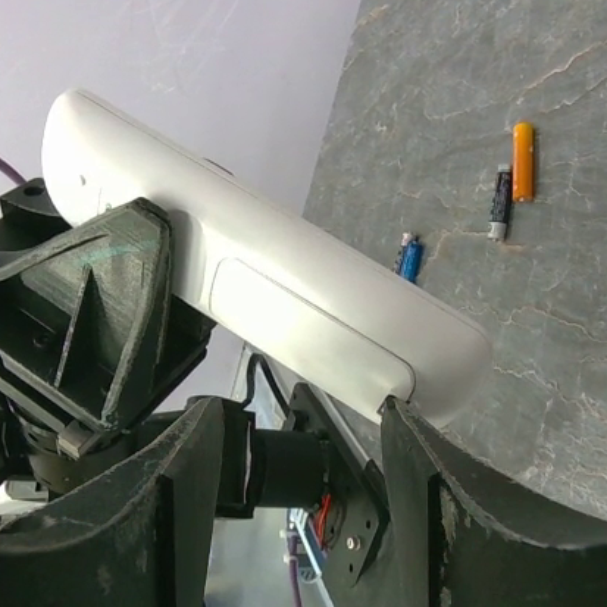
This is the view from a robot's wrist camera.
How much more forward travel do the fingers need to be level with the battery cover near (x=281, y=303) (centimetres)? 2 cm.
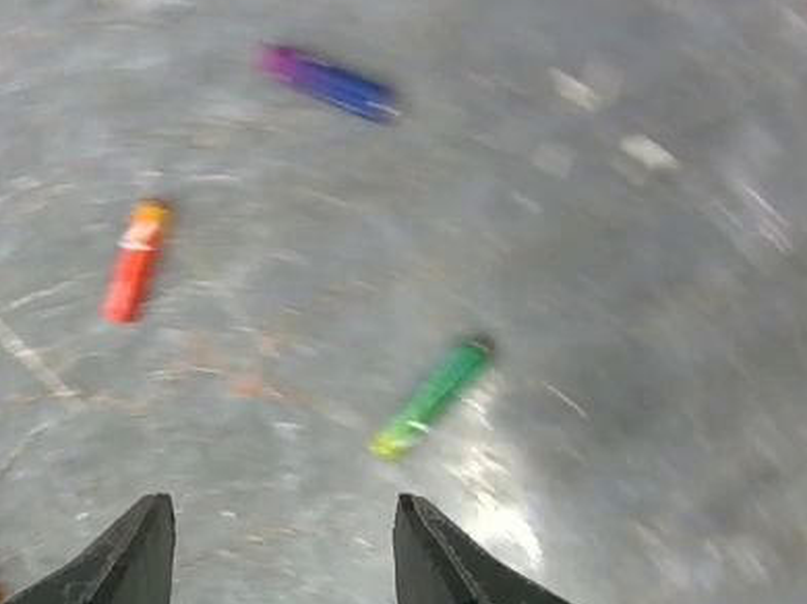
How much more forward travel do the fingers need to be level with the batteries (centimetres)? 7 cm.
